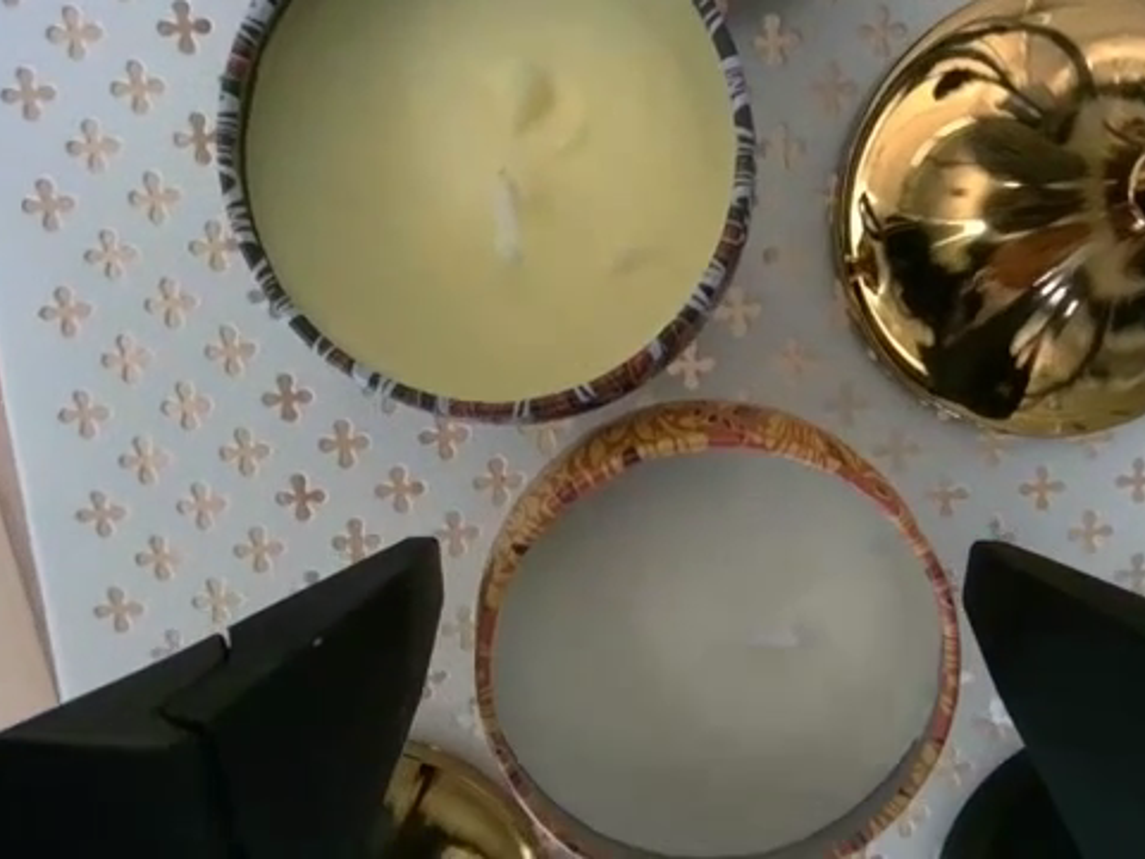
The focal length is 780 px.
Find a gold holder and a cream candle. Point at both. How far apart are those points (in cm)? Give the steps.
Gold holder: pixel (1074, 165), depth ≈ 10.3 cm
Cream candle: pixel (492, 144), depth ≈ 8.7 cm
Difference in the image plane ≈ 7.5 cm
Depth difference = 10.3 − 8.7 = 1.6 cm
Total distance = √(difference in the image plane² + depth difference²) = √(7.5² + 1.6²) = 7.7 cm
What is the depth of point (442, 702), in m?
0.129
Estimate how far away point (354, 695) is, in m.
0.081
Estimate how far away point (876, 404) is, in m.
0.124
